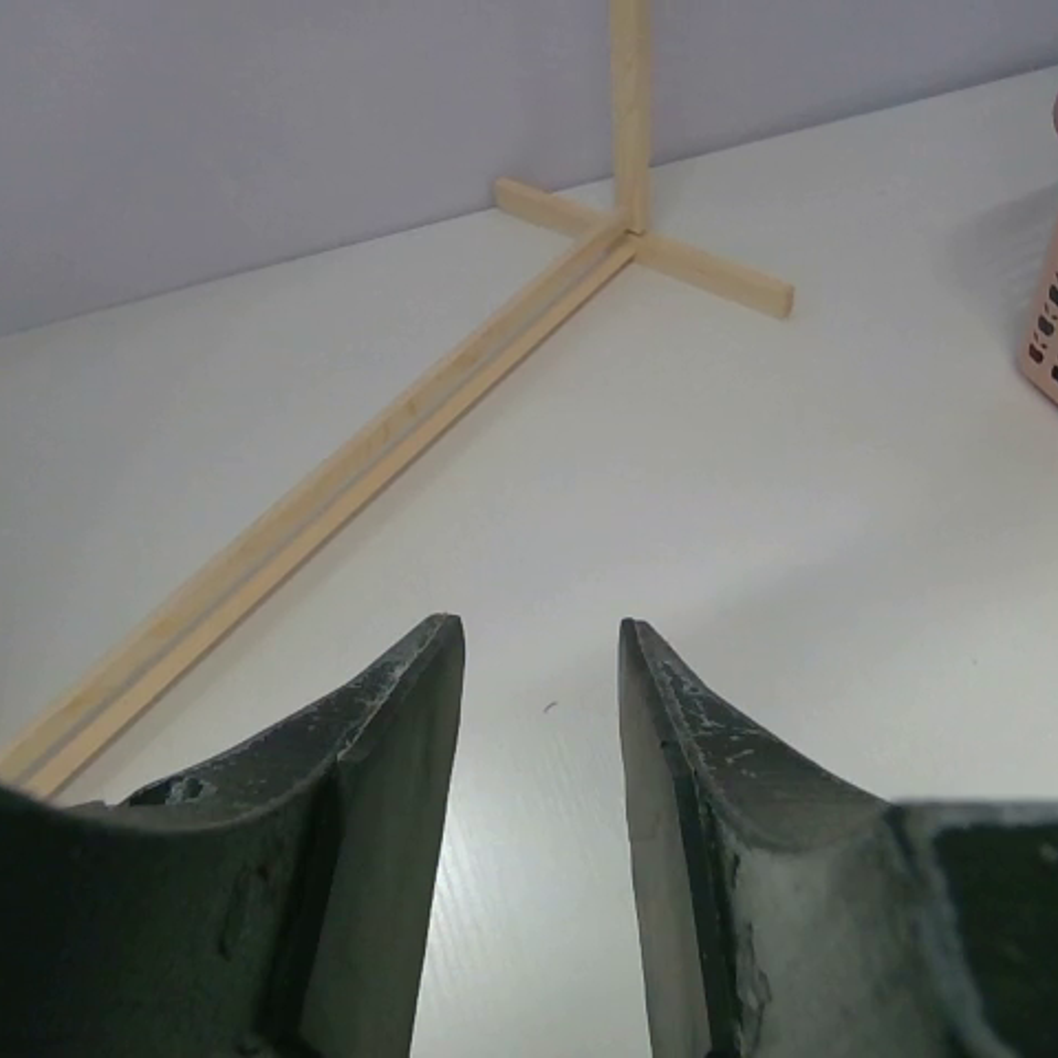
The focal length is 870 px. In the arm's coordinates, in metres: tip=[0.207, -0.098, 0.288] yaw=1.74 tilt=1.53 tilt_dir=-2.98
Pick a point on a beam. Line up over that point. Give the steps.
Beam: at (303, 519)
Where the gripper would land: (610, 974)
Error right in the picture ~ -0.173 m
Error up in the picture ~ 0.238 m
Picture right, in the arm's axes = (cos(yaw), sin(yaw)) = (cos(1.74), sin(1.74)) = (-0.168, 0.986)
Picture up, in the arm's axes = (-sin(yaw), cos(yaw)) = (-0.986, -0.168)
Move = error right * picture right + error up * picture up = -0.173 * (-0.168, 0.986) + 0.238 * (-0.986, -0.168) = (-0.206, -0.211) m
Goal = tip + move = (0.207, -0.098) + (-0.206, -0.211) = (0.001, -0.309) m
Distance to move = sqrt((-0.206)**2 + (-0.211)**2) = 0.295 m
Lined up before the move (within 0.02 m)? 0.295 >= 0.02, so no
